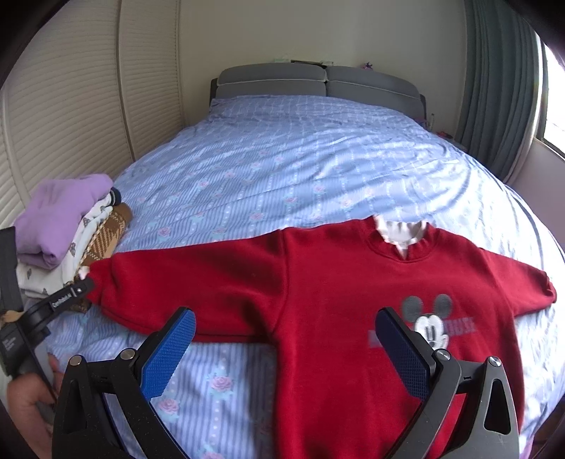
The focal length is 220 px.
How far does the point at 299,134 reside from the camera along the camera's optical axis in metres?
0.72

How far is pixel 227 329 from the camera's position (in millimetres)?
208

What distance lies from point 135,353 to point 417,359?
0.365 feet

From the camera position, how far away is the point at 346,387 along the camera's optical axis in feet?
0.57

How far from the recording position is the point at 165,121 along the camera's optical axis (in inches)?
59.21

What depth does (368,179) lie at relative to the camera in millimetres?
453

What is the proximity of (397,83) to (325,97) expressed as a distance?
0.76 metres

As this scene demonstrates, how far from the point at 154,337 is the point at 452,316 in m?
0.32

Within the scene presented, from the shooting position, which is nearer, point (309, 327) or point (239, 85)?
point (309, 327)

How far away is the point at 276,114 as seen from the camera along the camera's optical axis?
1.06 meters

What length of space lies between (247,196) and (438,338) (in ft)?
1.27

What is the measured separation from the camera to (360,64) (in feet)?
4.60

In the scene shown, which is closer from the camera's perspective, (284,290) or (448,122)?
(284,290)

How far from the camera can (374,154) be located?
1.937 ft

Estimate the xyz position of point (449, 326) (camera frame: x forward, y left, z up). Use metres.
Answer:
(0.208, -0.213, -0.108)

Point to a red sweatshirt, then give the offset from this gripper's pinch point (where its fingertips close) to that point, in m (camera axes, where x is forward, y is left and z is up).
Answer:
(318, 282), offset (0.122, -0.037, -0.011)

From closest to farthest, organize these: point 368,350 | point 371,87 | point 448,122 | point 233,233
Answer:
point 368,350
point 233,233
point 371,87
point 448,122

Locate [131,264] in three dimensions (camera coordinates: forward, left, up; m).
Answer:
(0.256, 0.222, -0.031)
